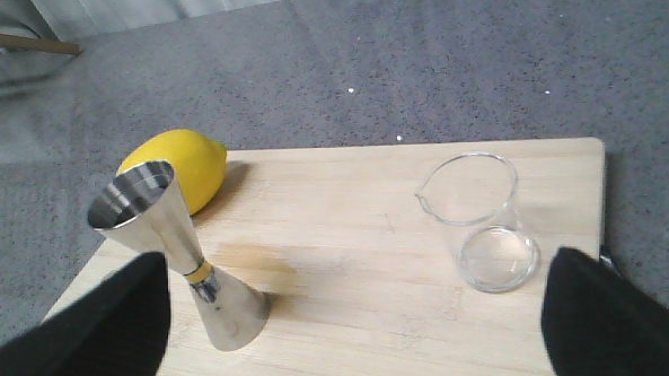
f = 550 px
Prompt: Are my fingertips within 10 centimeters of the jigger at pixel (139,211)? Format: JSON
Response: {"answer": false}

